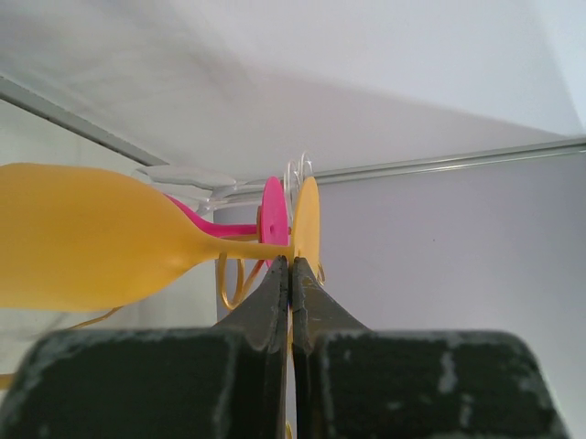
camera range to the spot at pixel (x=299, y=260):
5.3 inches
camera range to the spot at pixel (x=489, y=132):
29.1 inches
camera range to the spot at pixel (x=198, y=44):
15.7 inches
